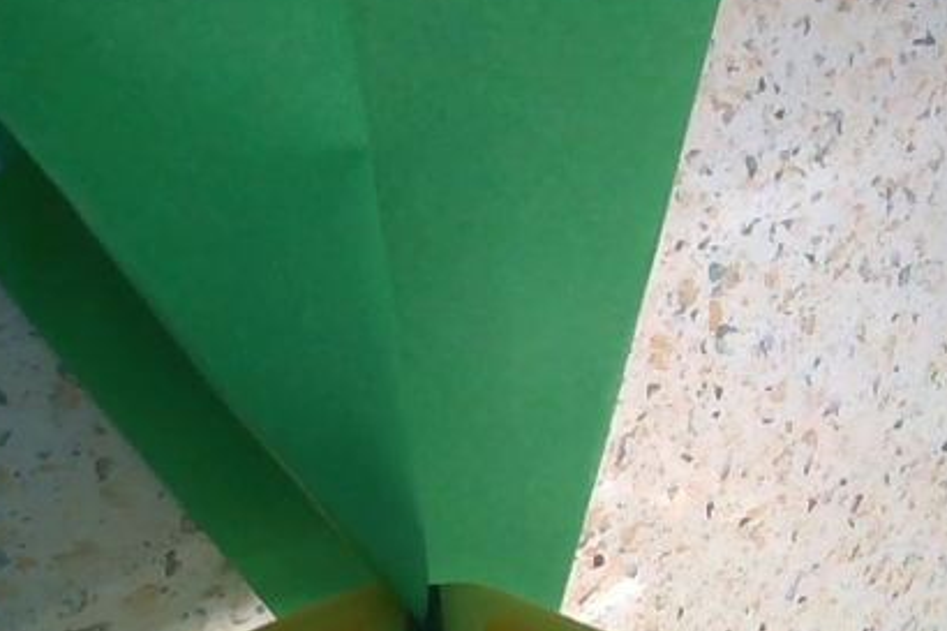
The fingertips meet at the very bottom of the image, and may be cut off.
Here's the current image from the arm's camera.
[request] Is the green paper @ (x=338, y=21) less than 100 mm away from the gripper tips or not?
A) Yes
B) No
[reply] A)
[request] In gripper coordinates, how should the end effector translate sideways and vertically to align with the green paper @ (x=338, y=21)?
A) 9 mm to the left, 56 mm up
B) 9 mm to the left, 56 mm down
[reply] A)
